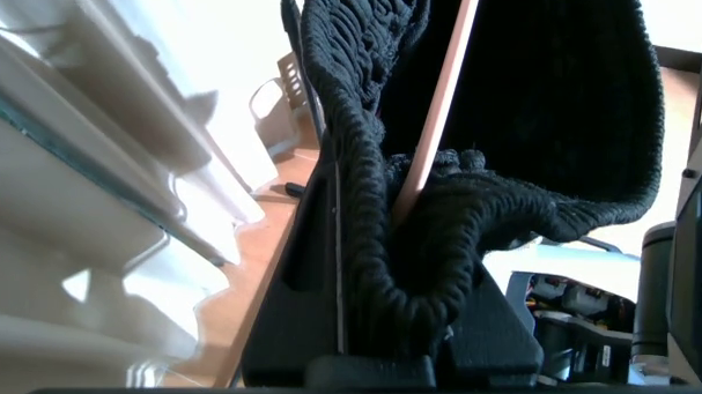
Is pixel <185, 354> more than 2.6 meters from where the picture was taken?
nope

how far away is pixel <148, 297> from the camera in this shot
93.4 centimeters

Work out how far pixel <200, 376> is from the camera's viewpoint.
112.3 centimeters

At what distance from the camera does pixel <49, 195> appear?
58.9 centimeters

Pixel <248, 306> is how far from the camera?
119.6 centimeters

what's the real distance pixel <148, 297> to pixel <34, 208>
41.7 centimeters

